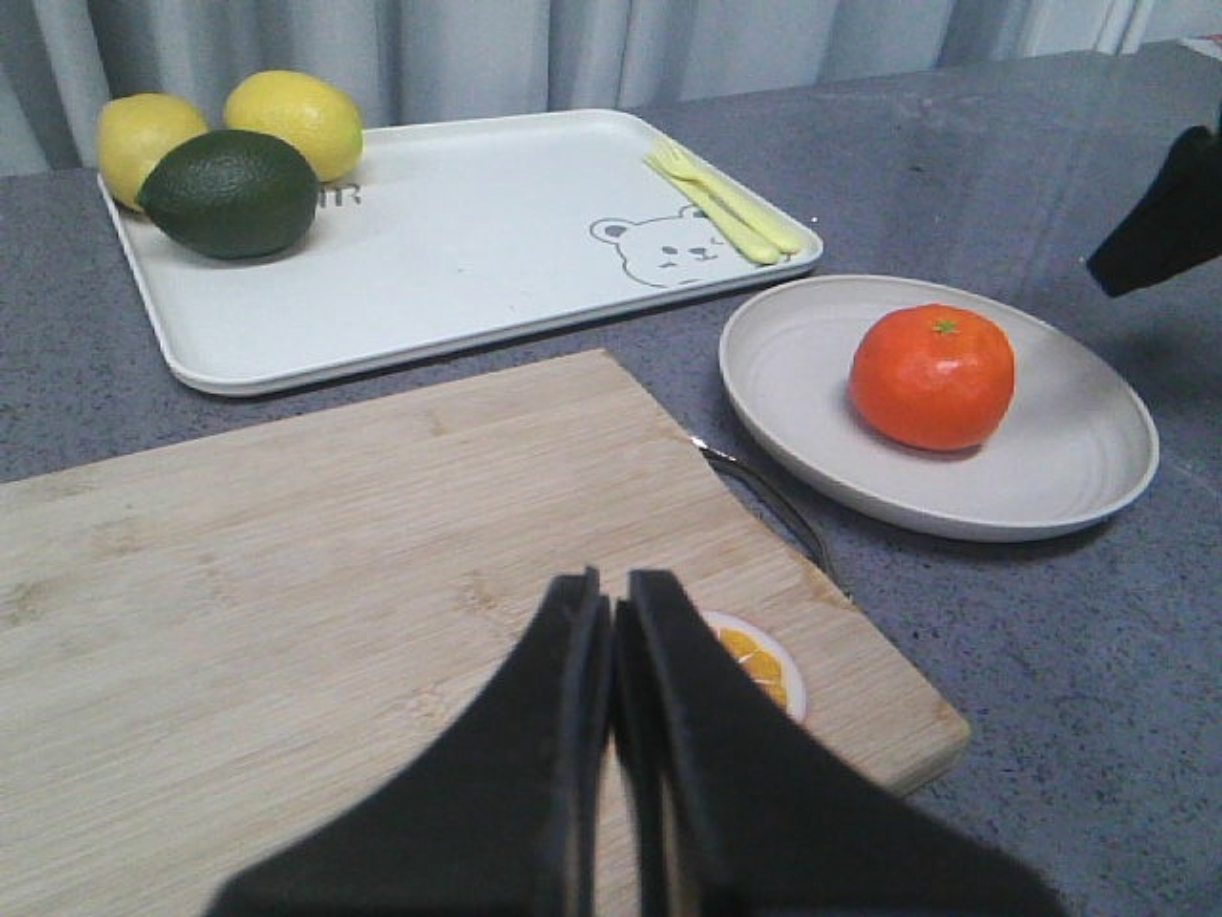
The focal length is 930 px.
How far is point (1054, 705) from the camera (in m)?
0.329
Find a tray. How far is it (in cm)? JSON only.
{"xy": [485, 230], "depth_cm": 57.3}
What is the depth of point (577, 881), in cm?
7.6
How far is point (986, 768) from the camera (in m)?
0.306
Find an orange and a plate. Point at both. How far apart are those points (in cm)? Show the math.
Orange: at (930, 377), depth ≈ 40.6 cm
Plate: at (1072, 457), depth ≈ 44.0 cm
Difference across the image ≈ 8.5 cm
Depth difference = 44.0 − 40.6 = 3.4 cm
Distance = √(difference across the image² + depth difference²) = √(8.5² + 3.4²) = 9.2 cm
